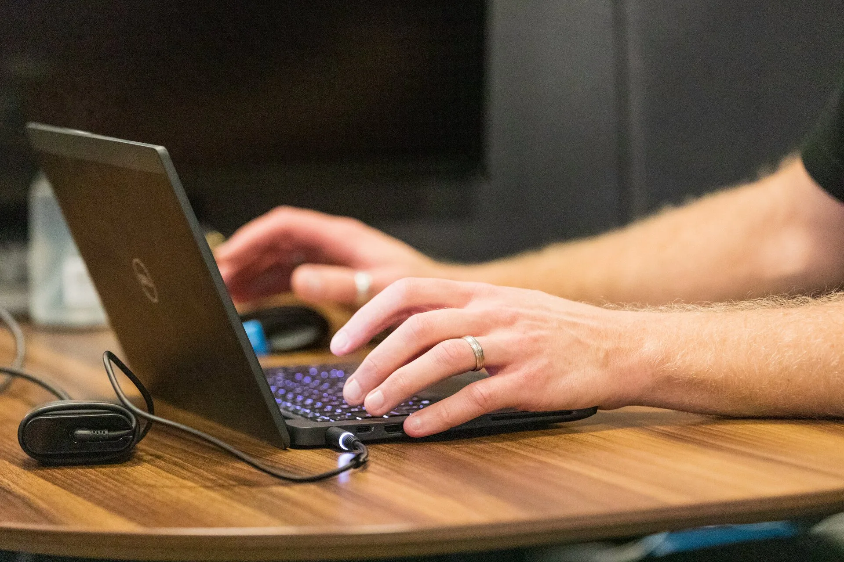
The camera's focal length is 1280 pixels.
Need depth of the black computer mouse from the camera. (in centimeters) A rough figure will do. 112
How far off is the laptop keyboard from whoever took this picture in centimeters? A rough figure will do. 82
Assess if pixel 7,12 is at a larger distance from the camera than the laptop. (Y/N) Y.
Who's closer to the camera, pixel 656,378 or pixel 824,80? pixel 656,378
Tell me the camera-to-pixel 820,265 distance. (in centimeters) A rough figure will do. 105
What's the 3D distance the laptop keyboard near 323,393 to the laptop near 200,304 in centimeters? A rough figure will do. 15
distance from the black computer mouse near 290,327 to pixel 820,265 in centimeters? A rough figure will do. 45
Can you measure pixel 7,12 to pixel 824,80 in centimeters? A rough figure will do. 85
